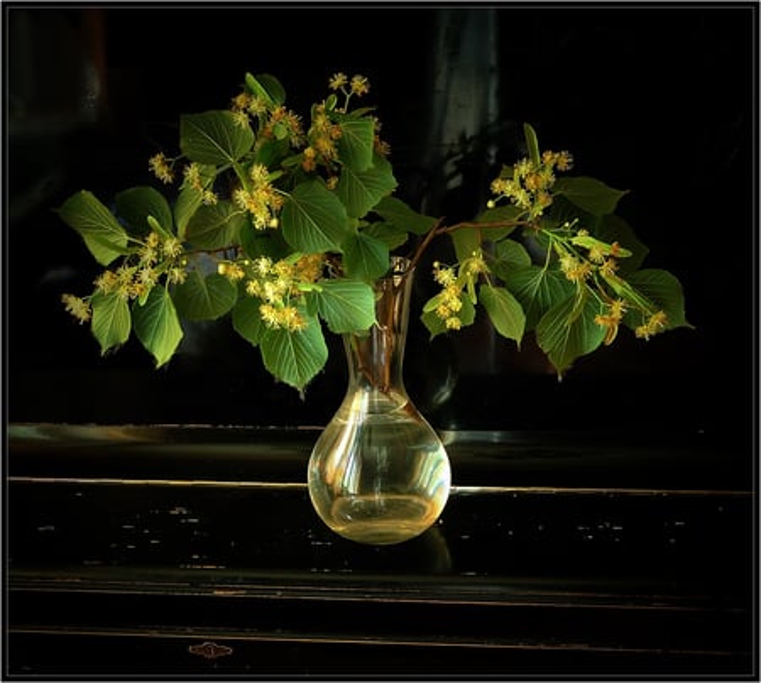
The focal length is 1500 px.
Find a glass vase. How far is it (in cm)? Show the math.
Pixel: (379, 438)
Endpoints: (376, 543), (399, 259)
Apparent size = sqrt((399 - 376)^2 + (543 - 259)^2) = 285 px
Actual size ≈ 21.1 cm
Distance from the camera = focal length * actual size / apparent size = 1500 * 21.1 / 285 = 111.1 cm
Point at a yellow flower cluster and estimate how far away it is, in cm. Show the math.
Pixel: (276, 286)
Endpoints: (220, 264), (300, 296)
Apparent size = sqrt((300 - 220)^2 + (296 - 264)^2) = 86 px
Actual size ≈ 5.8 cm
Distance from the camera = focal length * actual size / apparent size = 1500 * 5.8 / 86 = 101.2 cm
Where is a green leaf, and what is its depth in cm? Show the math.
Pixel: (570, 330)
Endpoints: (552, 362), (591, 298)
Apparent size = sqrt((591 - 552)^2 + (362 - 298)^2) = 75 px
Actual size ≈ 5.4 cm
Distance from the camera = focal length * actual size / apparent size = 1500 * 5.4 / 75 = 108.0 cm
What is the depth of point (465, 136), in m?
1.371
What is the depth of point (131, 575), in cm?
109.5
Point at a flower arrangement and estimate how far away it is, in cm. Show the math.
Pixel: (342, 235)
Endpoints: (63, 220), (677, 281)
Apparent size = sqrt((677 - 63)^2 + (281 - 220)^2) = 617 px
Actual size ≈ 44.2 cm
Distance from the camera = focal length * actual size / apparent size = 1500 * 44.2 / 617 = 107.5 cm
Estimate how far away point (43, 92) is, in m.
1.405
